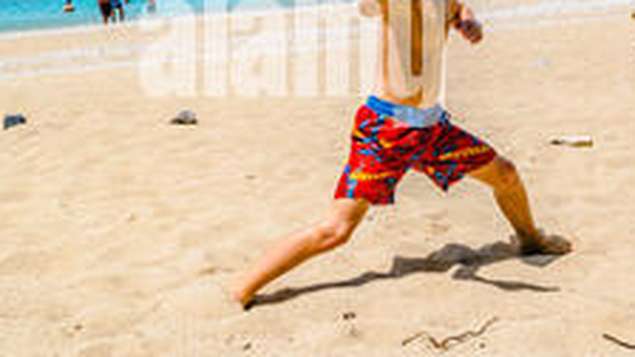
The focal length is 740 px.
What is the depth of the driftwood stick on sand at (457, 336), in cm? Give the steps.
Edges: (401, 342), (496, 322)
Actual size ≈ 39.5 cm
Size in pixels = √((496 − 401)² + (342 − 322)²) = 97 px
Distance = focal length × actual size / size in pixels = 740 × 39.5 / 97 = 301.3 cm
